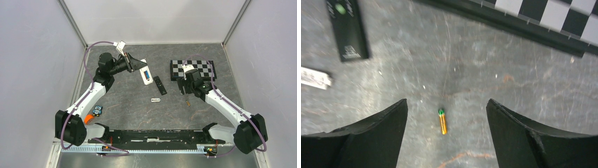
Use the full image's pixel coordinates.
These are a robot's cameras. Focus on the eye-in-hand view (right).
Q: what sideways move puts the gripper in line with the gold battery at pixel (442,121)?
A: 0.9 cm left
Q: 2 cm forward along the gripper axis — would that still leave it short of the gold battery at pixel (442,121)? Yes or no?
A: yes
